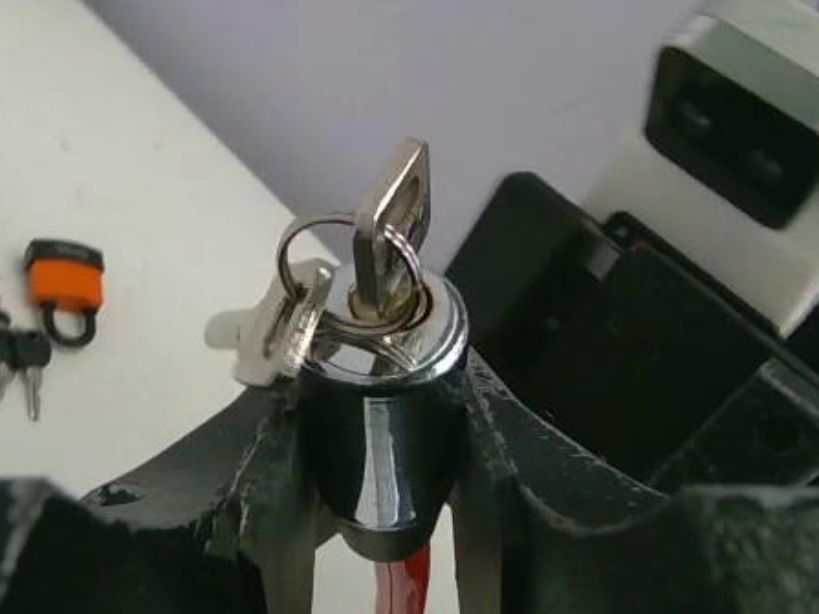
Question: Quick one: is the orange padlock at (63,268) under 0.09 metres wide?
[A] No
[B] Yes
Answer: B

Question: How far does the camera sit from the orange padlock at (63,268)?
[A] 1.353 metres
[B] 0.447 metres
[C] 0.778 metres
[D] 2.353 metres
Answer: B

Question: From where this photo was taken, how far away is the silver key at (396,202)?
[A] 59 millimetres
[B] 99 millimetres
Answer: B

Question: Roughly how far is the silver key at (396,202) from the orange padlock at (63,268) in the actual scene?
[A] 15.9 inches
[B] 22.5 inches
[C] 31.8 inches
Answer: A

